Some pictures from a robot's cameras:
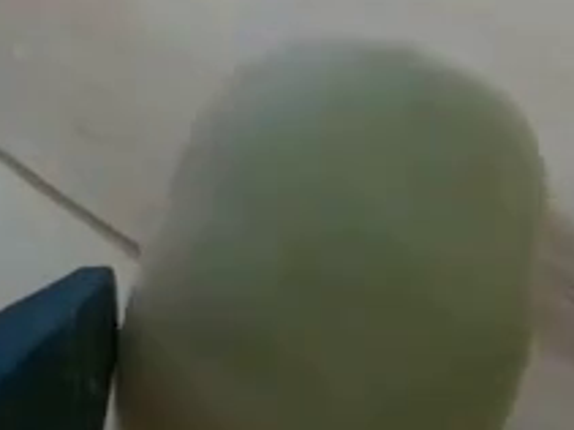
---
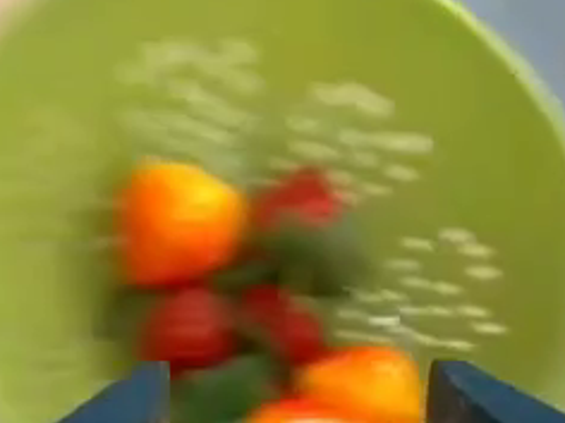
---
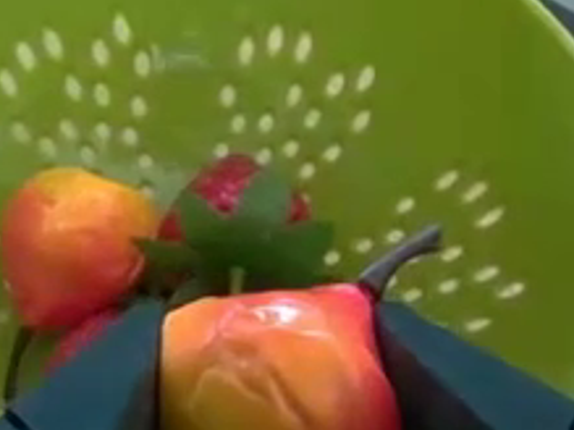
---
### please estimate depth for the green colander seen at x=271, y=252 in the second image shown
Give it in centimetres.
20.1 centimeters

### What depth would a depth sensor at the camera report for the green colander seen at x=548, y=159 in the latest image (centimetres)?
15.3 centimeters

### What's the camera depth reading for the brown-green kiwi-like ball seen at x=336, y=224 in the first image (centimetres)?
9.7 centimeters

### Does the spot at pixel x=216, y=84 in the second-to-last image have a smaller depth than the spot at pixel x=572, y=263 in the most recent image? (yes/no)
no

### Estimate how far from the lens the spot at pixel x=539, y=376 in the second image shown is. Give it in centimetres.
18.5 centimeters

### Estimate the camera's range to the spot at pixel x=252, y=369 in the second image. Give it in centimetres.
18.5 centimeters

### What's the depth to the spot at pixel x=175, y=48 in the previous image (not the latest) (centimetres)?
20.3 centimeters

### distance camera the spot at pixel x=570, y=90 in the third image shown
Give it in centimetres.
14.8 centimeters

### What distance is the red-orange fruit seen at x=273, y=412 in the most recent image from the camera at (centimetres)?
8.6 centimeters

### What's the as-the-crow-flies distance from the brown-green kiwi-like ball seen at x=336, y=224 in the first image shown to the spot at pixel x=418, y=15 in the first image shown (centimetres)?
7.1 centimeters

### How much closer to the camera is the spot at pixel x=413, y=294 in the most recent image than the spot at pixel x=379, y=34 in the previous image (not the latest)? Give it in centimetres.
3.0 centimeters

